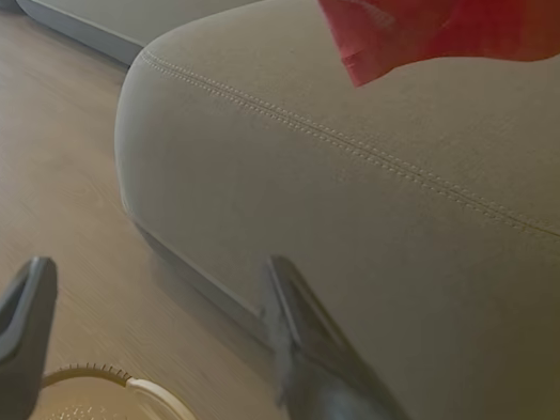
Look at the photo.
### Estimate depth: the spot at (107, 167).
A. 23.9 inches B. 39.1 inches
B

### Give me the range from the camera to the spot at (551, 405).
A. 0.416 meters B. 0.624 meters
A

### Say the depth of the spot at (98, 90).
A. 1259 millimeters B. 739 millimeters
A

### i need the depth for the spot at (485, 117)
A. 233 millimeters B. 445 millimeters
B

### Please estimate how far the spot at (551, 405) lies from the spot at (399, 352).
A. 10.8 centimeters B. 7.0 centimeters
A

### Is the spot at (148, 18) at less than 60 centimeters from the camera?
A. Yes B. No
B

